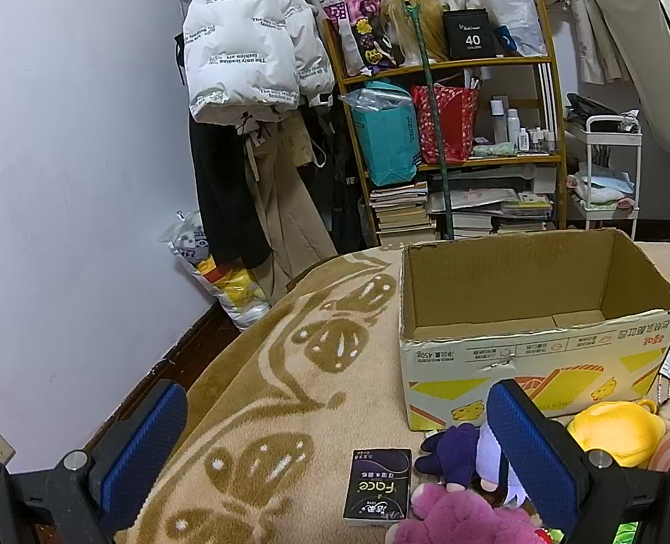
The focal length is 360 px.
Operator: Point to a pink plush.
Robot: (465,539)
Operator: Please tell me whether the surface at (66,116) or the surface at (358,513) is farther from the camera.
Robot: The more distant is the surface at (66,116).
Operator: Locate a purple plush with one point.
Robot: (458,457)
Operator: Which is the far one, the yellow plush or the surface at (146,470)?
Robot: That would be the yellow plush.
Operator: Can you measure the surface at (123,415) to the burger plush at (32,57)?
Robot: I don't see any burger plush in this image.
